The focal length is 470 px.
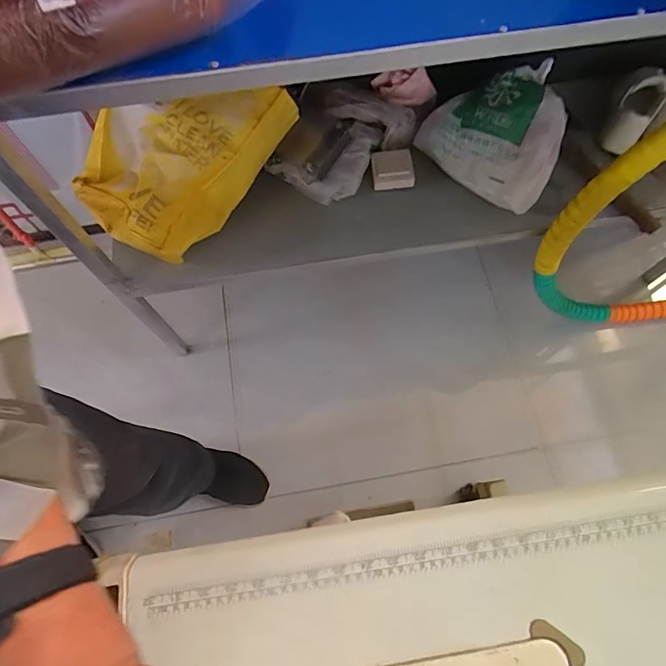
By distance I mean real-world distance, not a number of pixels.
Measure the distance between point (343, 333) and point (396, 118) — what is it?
2.075ft

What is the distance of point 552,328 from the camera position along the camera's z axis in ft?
4.729

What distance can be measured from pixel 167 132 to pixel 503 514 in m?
0.825

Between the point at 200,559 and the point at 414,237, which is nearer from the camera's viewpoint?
the point at 200,559

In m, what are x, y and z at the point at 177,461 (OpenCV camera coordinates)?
(-0.318, 0.264, 0.953)

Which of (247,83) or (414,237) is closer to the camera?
(247,83)

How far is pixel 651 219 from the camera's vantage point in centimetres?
107.7

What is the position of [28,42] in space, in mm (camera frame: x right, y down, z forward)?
(-290, -277, 443)

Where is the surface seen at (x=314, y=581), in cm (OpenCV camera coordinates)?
(-1.7, 23.1, 43.2)

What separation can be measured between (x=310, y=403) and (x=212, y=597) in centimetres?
115.4

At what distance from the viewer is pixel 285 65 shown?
1.754ft

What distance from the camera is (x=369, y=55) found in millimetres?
538

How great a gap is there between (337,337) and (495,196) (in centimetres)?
64.2

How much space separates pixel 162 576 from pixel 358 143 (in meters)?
0.896

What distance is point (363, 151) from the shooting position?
1.012 metres

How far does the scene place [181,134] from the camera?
83.9cm

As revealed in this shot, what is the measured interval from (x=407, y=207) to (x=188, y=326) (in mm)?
727

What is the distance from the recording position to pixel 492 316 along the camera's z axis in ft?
4.756

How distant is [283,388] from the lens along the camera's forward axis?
1.522m

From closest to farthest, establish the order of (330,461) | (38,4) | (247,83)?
(38,4) < (247,83) < (330,461)

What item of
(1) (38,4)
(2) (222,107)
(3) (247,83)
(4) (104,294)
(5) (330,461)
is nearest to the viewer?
(1) (38,4)

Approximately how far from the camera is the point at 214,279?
3.225 ft
